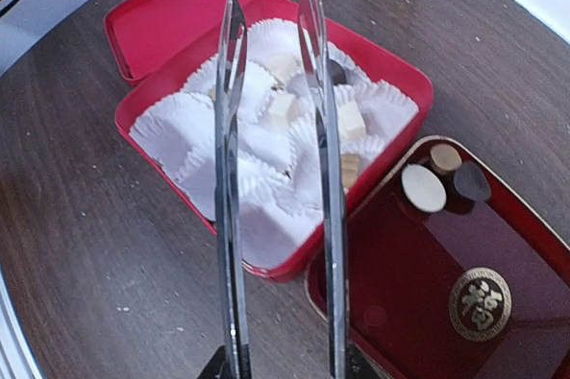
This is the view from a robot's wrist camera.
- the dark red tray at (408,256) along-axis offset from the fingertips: 121 mm
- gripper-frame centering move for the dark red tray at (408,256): 90 mm right, 51 mm down
